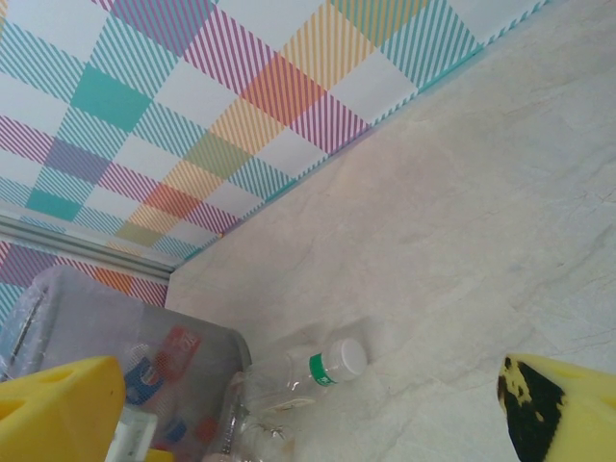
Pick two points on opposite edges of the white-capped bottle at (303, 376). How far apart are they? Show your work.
Actual size ≈ 6.1 cm
Edge pixels: (296, 350), (311, 402)
Apparent size = √((311 − 296)² + (402 − 350)²) = 54 px
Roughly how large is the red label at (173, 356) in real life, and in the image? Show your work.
Actual size ≈ 7.2 cm
Edge pixels: (163, 376), (188, 330)
Apparent size = √((188 − 163)² + (376 − 330)²) = 52 px
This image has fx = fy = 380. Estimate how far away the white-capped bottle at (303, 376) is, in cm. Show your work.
Distance from the camera = focal length × actual size / apparent size = 380 × 6.1 / 54 = 42.9 cm
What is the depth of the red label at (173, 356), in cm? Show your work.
Distance from the camera = focal length × actual size / apparent size = 380 × 7.2 / 52 = 52.6 cm
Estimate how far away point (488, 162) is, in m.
0.381
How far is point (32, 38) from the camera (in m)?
0.453
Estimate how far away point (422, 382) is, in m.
0.355
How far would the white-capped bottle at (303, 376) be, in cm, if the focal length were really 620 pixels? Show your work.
Distance from the camera = focal length × actual size / apparent size = 620 × 6.1 / 54 = 70.0 cm
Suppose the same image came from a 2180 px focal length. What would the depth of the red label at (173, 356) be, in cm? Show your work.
Distance from the camera = focal length × actual size / apparent size = 2180 × 7.2 / 52 = 301.8 cm
